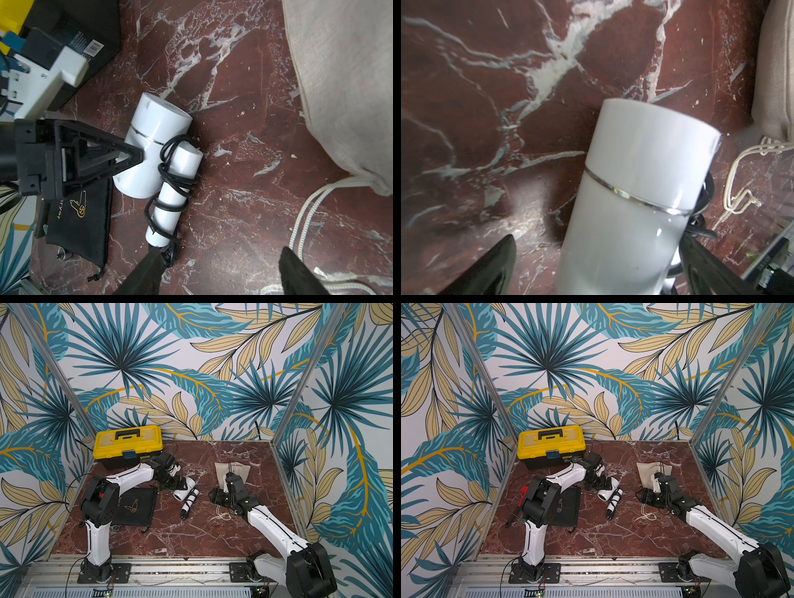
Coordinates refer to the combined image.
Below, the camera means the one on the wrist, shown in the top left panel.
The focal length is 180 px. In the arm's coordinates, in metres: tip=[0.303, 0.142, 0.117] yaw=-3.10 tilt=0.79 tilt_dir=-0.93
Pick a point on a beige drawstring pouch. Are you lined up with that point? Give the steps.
Beige drawstring pouch: pixel (380, 95)
Where the gripper would land if lowered vertically: (270, 222)
Gap right in the picture ~ 0.079 m
Gap up in the picture ~ 0.078 m
Picture right, in the arm's axes = (cos(yaw), sin(yaw)) = (cos(-3.10), sin(-3.10)) = (-0.999, -0.042)
Picture up, in the arm's axes = (-sin(yaw), cos(yaw)) = (0.042, -0.999)
Move = gap right * picture right + gap up * picture up = 0.079 * (-0.999, -0.042) + 0.078 * (0.042, -0.999) = (-0.076, -0.081) m
Target = tip + move = (0.303, 0.142) + (-0.076, -0.081) = (0.227, 0.061) m
Length of the move = sqrt((-0.076)**2 + (-0.081)**2) = 0.111 m
Lined up (within 0.02 m)? 0.111 >= 0.02, so no
